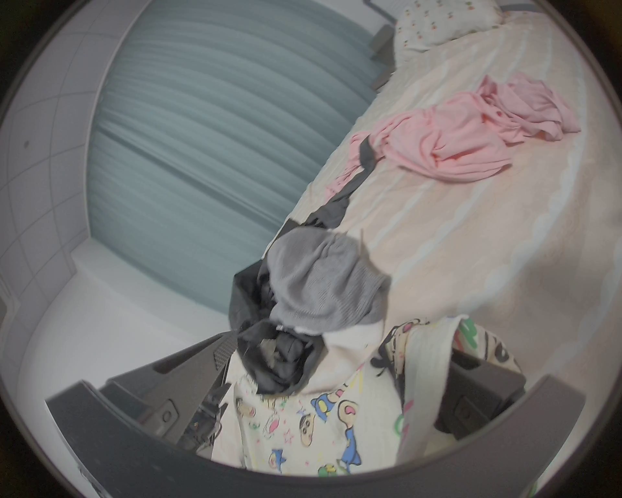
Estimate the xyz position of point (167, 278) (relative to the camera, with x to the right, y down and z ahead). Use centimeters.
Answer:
(-185.3, 37.8, 174.6)

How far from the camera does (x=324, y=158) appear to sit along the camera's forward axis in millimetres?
1179

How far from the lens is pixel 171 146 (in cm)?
99.3

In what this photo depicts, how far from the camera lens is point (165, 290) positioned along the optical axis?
1.794 meters

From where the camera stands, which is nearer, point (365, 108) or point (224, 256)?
point (365, 108)

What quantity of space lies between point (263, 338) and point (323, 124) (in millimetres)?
1320

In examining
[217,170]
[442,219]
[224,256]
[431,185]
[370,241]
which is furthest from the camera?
[224,256]

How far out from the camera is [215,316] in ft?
6.696

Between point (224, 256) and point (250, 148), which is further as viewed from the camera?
point (224, 256)

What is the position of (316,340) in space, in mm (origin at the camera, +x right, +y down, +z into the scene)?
(8, 124, 212)

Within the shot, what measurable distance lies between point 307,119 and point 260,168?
506mm

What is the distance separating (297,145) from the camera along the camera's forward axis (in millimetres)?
1113

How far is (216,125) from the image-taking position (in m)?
0.974

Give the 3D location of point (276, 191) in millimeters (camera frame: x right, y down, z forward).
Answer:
(-270, -467, 1294)

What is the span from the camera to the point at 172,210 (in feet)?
4.264

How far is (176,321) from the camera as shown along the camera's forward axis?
1655 mm

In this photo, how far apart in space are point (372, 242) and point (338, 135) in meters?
1.184

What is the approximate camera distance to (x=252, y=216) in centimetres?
139.7

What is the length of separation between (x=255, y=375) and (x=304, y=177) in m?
1.275

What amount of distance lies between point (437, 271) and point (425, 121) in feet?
0.602

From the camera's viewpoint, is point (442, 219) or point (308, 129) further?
point (308, 129)

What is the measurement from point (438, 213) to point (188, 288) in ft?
8.111

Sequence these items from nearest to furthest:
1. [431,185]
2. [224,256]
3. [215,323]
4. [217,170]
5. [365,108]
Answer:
[431,185], [365,108], [217,170], [224,256], [215,323]
